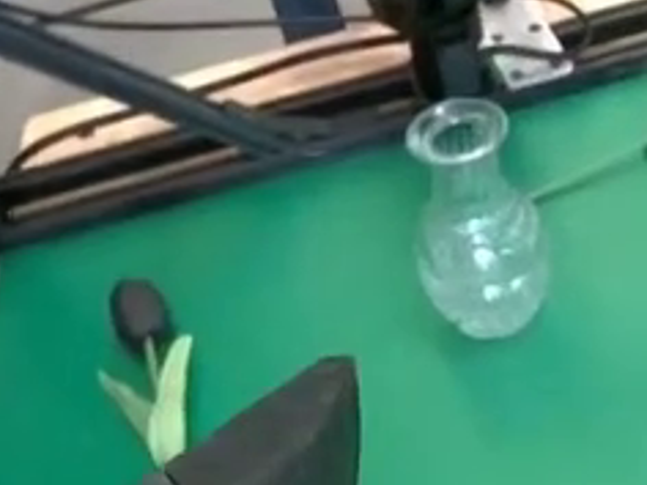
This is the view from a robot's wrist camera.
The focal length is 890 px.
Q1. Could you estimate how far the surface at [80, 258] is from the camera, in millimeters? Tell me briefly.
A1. In camera coordinates, the surface at [80, 258] has a depth of 659 mm.

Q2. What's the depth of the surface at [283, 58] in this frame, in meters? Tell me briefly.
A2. Measured from the camera, the surface at [283, 58] is 0.758 m away.

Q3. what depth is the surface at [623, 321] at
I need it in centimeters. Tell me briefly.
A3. The distance between the lens and the surface at [623, 321] is 48.7 cm.

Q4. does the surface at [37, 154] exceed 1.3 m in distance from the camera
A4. no

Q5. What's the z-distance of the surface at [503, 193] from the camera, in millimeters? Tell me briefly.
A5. Looking through the camera, the surface at [503, 193] is about 451 mm away.

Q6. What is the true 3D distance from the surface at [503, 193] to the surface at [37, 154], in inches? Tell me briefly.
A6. The distance separating the surface at [503, 193] and the surface at [37, 154] is roughly 17.4 in.

